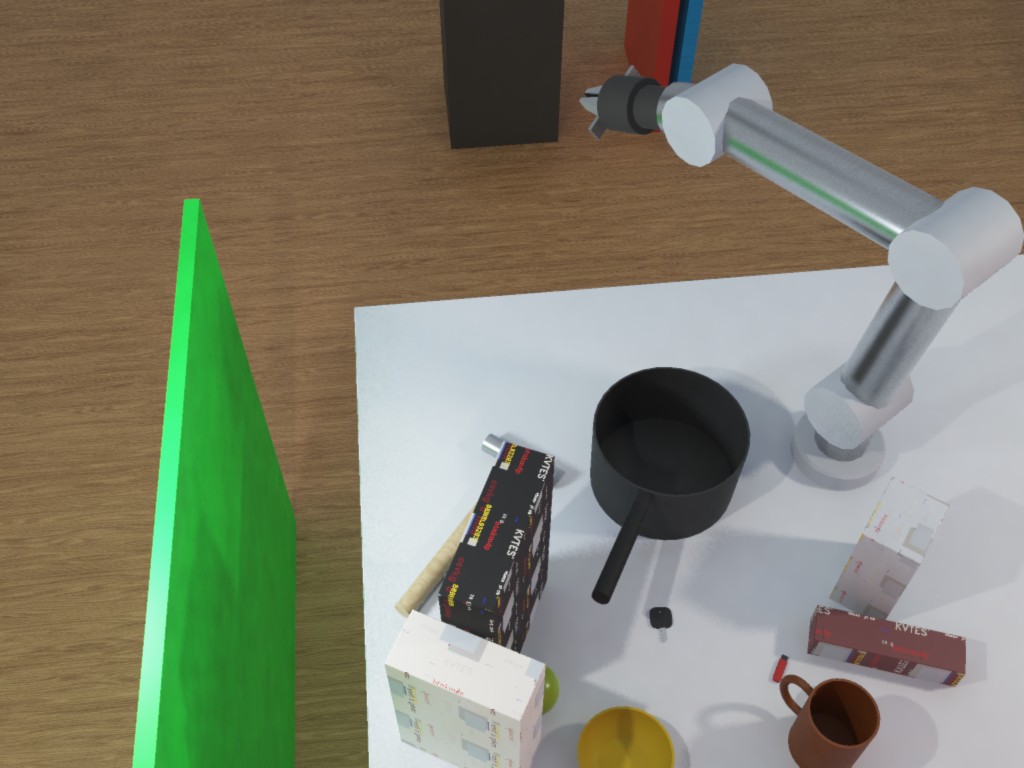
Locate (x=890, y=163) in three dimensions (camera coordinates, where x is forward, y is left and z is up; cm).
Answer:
(282.9, -94.5, 55.0)

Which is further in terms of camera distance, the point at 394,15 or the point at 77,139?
the point at 394,15

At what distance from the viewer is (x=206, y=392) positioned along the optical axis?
1.459m

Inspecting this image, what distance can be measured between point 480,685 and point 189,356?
0.552 meters

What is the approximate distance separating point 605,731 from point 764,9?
2464 mm

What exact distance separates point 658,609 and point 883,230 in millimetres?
534

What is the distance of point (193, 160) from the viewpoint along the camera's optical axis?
2.827 meters

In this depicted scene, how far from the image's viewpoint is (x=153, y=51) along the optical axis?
3082mm

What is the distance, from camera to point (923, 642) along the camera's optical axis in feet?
4.434

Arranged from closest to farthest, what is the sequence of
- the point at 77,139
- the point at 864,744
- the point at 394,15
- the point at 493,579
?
the point at 493,579, the point at 864,744, the point at 77,139, the point at 394,15

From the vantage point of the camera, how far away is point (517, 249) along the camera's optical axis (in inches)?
104.36

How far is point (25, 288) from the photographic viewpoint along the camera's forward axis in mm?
2574

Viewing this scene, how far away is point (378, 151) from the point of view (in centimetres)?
284.9

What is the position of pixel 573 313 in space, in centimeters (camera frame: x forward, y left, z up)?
(170.6, -9.3, 10.6)

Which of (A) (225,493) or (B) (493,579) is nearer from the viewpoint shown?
(B) (493,579)

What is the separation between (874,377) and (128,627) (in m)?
1.427

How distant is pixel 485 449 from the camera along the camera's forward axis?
5.057 ft

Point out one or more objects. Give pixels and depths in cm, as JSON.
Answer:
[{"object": "plug", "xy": [780, 669], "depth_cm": 136.7}, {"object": "box", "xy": [465, 696], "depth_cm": 111.3}]
